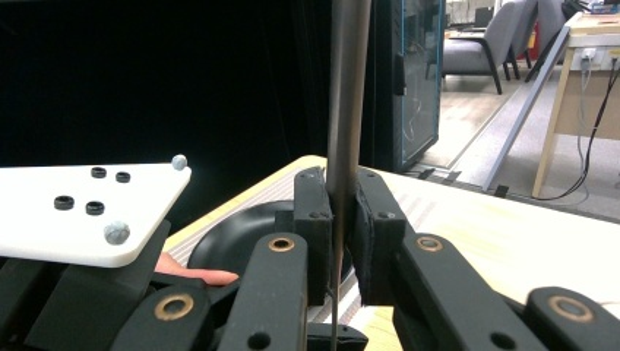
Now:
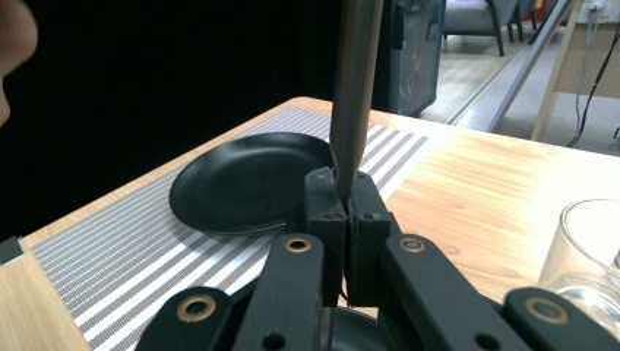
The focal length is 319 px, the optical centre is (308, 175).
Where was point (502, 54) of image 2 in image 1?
[500, 92]
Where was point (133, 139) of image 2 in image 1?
hidden
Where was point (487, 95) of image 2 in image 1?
[489, 134]
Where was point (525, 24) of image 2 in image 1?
[520, 62]
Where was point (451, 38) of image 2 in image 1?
[449, 78]
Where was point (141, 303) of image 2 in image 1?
out of view
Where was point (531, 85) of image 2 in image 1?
[531, 123]
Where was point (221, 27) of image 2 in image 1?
[230, 79]
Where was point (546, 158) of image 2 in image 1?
[555, 228]
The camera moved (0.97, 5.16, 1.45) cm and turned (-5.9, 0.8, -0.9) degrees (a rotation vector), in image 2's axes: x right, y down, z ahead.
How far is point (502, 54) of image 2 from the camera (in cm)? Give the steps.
In image 1: (500, 92)
Lens distortion: small
Without the rotation = (500, 92) rotated by (5.9, -0.8, 0.9) degrees = (502, 60)
Disparity in y = 60 − 54 = 6 px, too small to triangulate
Depth ≈ 286.0 cm
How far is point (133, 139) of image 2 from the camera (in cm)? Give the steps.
In image 1: hidden, so can't triangulate
Depth ≈ 110.1 cm
